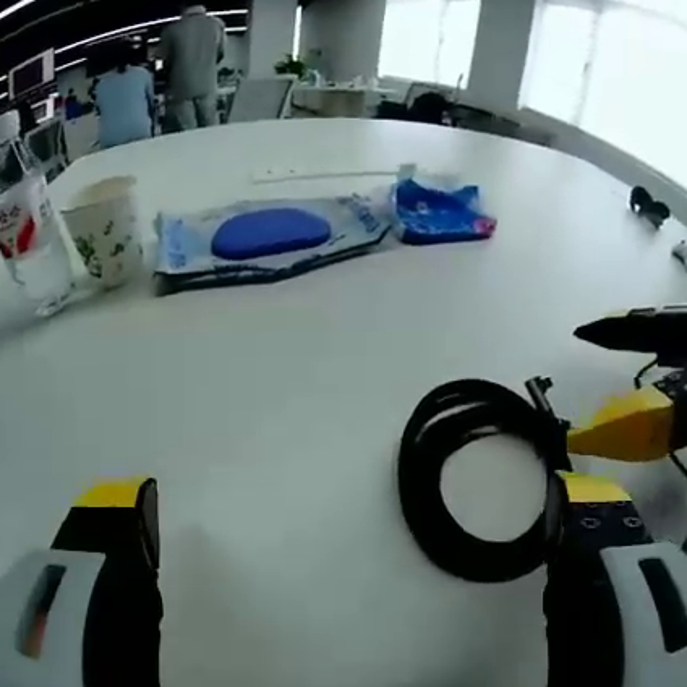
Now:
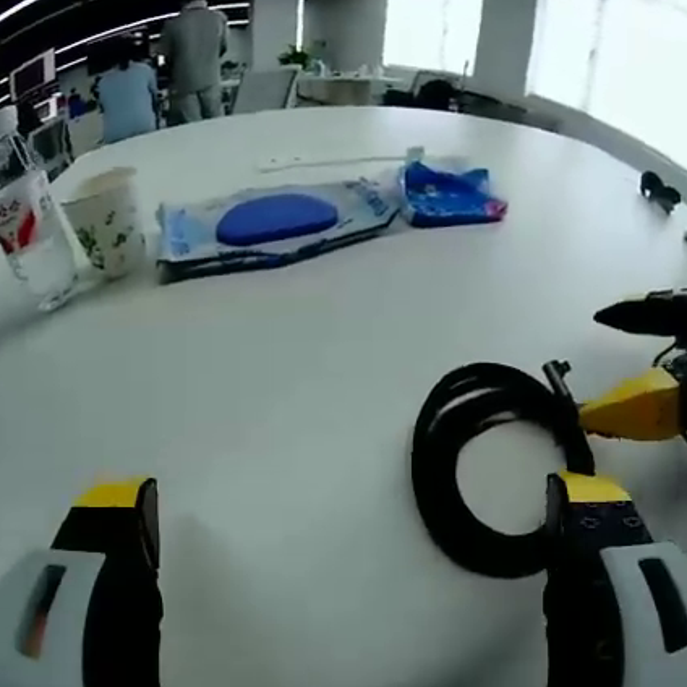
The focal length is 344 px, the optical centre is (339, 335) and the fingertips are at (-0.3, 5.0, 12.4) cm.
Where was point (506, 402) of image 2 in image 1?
[489, 416]
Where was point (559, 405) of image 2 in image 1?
[541, 420]
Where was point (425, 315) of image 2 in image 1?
[413, 331]
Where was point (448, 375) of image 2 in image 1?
[434, 390]
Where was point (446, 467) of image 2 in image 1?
[431, 478]
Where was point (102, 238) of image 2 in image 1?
[101, 248]
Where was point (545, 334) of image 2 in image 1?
[532, 350]
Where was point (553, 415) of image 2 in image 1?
[535, 429]
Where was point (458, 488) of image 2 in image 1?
[442, 498]
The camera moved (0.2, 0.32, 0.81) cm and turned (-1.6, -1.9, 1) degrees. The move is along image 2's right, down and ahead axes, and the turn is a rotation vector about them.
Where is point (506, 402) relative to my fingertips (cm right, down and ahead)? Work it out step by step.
Match in image 1: (489, 416)
Lens distortion: too large to triangulate
Depth ≈ 16.8 cm
Right of the camera ≈ 9.0 cm
Down from the camera ≈ 3.6 cm
From the fingertips = (right, down, depth) - fingertips = (9.0, 3.6, 16.8) - (-0.3, 5.0, 12.4) = (9.3, -1.4, 4.4) cm
Between the fingers? no
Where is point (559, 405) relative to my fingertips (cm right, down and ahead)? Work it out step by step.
Match in image 1: (541, 420)
Lens distortion: too large to triangulate
Depth ≈ 16.1 cm
Right of the camera ≈ 12.4 cm
Down from the camera ≈ 3.9 cm
From the fingertips = (right, down, depth) - fingertips = (12.4, 3.9, 16.1) - (-0.3, 5.0, 12.4) = (12.7, -1.1, 3.7) cm
Between the fingers? no
